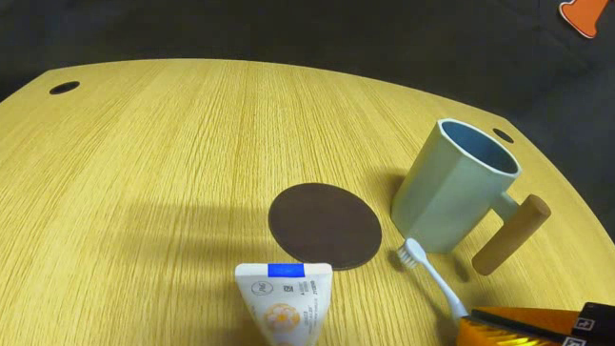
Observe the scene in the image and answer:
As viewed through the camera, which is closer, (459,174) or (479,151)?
(459,174)

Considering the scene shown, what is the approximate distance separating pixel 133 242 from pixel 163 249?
25 mm

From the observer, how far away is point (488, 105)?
0.597 m

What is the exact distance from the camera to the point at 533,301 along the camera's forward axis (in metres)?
0.221

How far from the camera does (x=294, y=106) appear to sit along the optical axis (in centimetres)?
41.7

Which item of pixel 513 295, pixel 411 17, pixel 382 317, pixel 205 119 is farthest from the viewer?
pixel 411 17

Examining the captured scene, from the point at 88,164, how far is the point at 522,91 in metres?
0.784

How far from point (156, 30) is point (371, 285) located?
20.37 inches

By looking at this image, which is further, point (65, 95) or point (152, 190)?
point (65, 95)

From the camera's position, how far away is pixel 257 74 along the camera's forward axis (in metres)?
0.483

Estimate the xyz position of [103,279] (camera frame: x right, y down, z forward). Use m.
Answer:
(-0.140, 0.076, 0.162)

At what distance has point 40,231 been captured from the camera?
0.178 m

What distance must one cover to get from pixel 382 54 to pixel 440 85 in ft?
0.490

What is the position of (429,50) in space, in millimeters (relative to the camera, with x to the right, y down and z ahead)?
(226, -269, 500)

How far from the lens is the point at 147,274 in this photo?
175 mm

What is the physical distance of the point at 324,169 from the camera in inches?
12.12

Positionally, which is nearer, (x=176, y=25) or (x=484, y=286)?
(x=484, y=286)

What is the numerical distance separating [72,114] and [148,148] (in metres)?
0.171

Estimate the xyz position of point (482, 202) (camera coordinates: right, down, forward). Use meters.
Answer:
(0.130, 0.019, 0.200)

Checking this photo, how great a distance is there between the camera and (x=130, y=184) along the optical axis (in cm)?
24.0

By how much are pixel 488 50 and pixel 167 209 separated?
2.001 feet

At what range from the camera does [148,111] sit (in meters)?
0.345

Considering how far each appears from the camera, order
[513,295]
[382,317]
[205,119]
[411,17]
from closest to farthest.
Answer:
[382,317] < [513,295] < [205,119] < [411,17]
